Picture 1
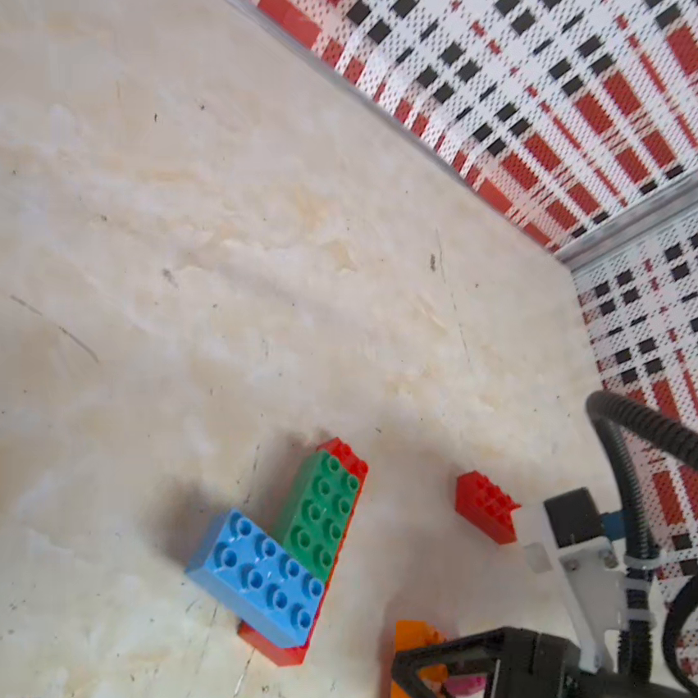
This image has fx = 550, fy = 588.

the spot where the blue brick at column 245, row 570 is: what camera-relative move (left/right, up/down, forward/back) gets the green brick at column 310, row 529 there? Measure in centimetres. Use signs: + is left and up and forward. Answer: [2.9, -1.1, -3.7]
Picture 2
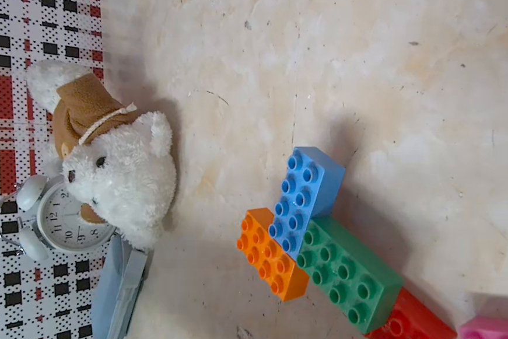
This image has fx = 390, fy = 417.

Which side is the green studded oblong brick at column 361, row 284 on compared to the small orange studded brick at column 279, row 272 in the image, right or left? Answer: right
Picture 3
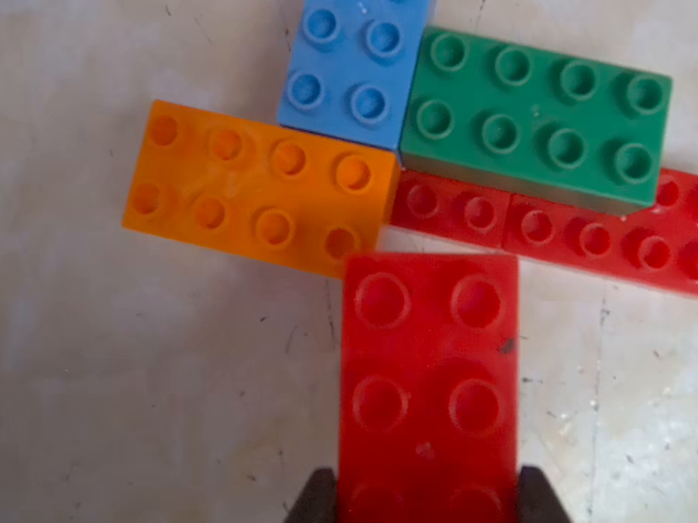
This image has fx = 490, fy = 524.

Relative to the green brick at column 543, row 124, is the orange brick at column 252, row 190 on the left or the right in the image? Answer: left
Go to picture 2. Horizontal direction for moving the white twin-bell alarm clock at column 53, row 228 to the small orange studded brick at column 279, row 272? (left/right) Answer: right
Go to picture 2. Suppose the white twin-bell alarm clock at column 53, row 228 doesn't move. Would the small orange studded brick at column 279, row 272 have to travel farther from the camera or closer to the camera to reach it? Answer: farther
